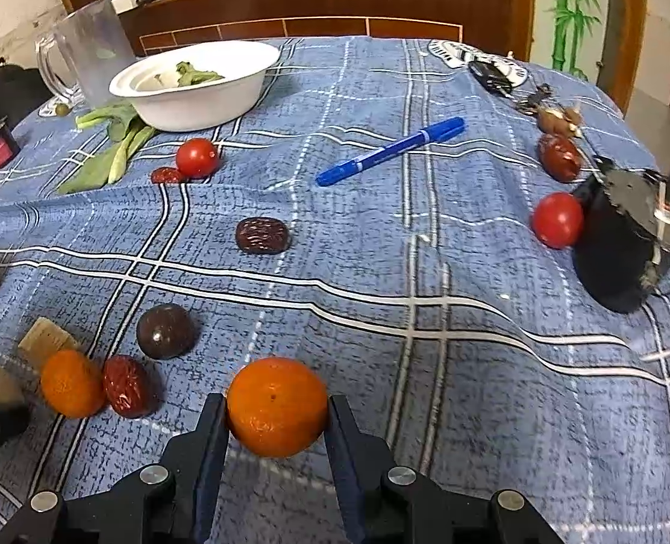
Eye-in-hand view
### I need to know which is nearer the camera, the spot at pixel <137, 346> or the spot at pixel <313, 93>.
The spot at pixel <137, 346>

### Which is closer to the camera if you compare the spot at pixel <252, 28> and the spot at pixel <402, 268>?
The spot at pixel <402, 268>

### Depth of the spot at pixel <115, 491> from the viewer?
2.3 inches

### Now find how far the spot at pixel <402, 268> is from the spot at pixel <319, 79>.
9.9 inches

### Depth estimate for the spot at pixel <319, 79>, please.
13.2 inches

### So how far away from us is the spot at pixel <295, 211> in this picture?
8.2 inches

